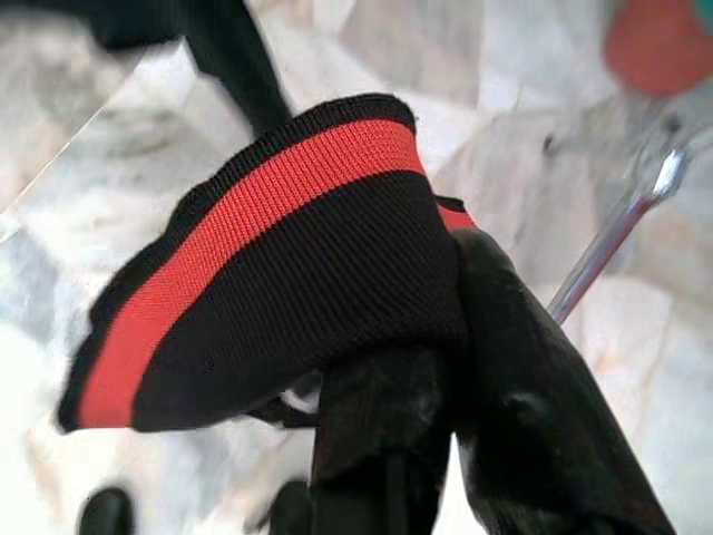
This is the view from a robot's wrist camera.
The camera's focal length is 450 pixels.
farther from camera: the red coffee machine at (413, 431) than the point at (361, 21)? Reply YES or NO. no red coffee machine visible
